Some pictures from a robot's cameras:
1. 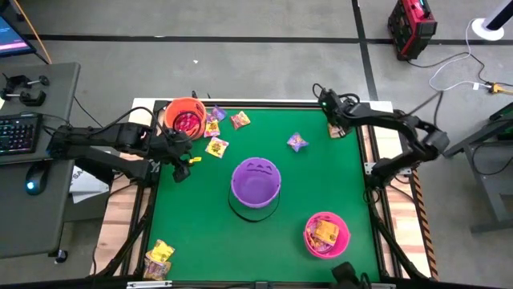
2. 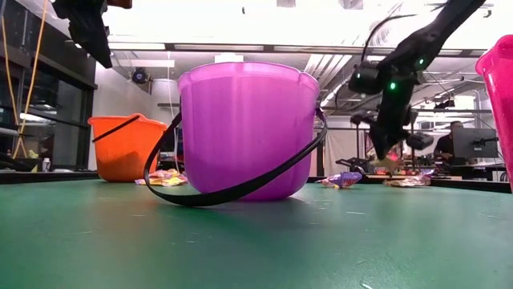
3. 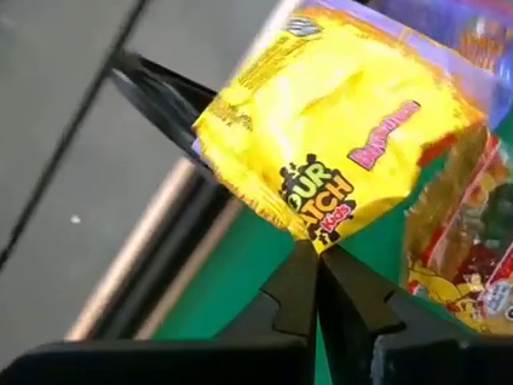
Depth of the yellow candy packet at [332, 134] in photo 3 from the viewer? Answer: approx. 98 mm
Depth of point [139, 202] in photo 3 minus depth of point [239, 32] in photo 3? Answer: approx. 198 mm
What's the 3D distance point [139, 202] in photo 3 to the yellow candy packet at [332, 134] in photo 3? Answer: approx. 1475 mm
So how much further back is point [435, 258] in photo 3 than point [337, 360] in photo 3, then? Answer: approx. 66 mm
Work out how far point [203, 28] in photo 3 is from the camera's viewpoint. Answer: approx. 1385 mm
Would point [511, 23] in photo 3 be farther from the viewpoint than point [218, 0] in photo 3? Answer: no
